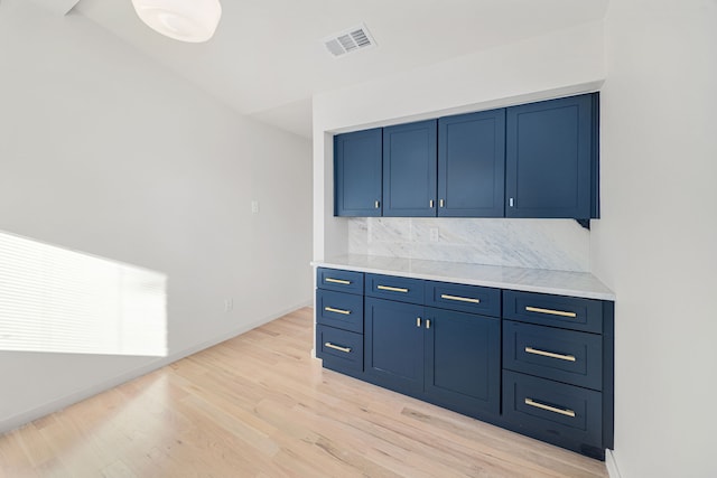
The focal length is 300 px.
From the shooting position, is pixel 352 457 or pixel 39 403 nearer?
pixel 352 457

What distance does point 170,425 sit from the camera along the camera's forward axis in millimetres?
2008

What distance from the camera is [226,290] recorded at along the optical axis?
344cm

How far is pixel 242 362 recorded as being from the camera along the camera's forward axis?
291 cm

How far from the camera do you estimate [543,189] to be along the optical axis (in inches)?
80.7

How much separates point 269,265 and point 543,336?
124 inches

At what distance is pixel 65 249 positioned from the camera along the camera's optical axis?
221 centimetres

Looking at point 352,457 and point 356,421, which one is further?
point 356,421

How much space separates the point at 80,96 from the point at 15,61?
35 cm

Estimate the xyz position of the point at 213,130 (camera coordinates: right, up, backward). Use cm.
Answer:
(-156, 117, -322)

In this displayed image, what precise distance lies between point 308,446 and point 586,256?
2300 mm

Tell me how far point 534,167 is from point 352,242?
184cm

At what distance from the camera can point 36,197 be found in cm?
207

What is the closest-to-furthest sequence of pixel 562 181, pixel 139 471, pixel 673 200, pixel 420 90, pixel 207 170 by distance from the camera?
1. pixel 673 200
2. pixel 139 471
3. pixel 562 181
4. pixel 420 90
5. pixel 207 170

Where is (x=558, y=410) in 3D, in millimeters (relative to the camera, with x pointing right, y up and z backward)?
(1179, -1010, -1770)

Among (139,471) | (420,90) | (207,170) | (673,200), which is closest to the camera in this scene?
(673,200)

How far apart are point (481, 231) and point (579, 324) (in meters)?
1.05

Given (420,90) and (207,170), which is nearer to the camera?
(420,90)

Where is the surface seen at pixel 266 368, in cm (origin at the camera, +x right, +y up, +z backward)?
(-86, -120, -278)

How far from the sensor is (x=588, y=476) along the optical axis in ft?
5.26

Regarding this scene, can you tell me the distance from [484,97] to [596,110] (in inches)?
26.6

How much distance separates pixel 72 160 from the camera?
7.36 feet

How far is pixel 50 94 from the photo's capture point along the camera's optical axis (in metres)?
2.13
